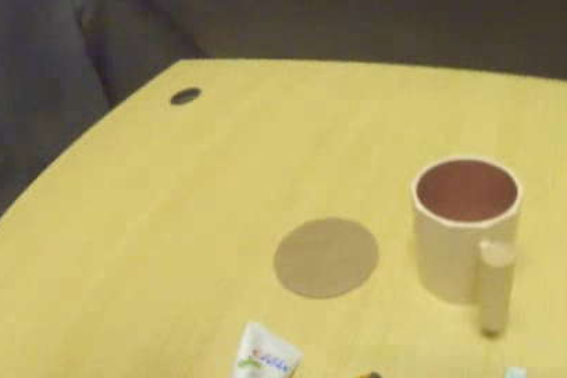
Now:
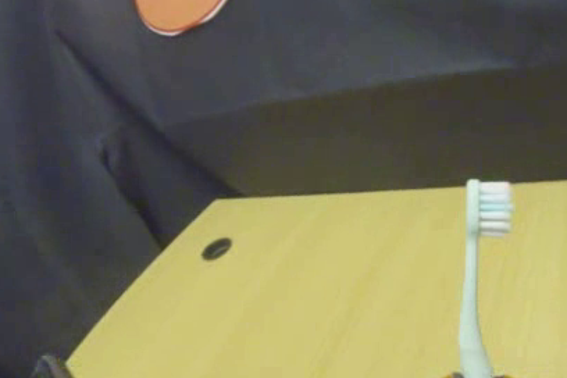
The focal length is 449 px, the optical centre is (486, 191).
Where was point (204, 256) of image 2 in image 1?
[173, 101]
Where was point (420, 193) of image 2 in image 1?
[378, 67]
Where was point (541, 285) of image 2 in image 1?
[478, 137]
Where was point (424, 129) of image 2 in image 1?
[400, 15]
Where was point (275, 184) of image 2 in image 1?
[248, 49]
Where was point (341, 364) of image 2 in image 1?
[309, 178]
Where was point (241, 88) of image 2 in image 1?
out of view
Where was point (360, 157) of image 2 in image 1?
[336, 32]
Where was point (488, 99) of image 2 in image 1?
out of view
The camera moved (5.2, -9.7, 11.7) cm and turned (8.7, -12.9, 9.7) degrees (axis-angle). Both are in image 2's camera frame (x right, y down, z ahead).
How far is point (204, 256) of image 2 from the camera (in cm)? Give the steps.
In image 1: (173, 101)
Lens distortion: too large to triangulate
Depth by eye ≈ 57.0 cm
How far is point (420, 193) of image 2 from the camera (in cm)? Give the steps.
In image 1: (378, 67)
Lens distortion: too large to triangulate
Depth by eye ≈ 59.5 cm
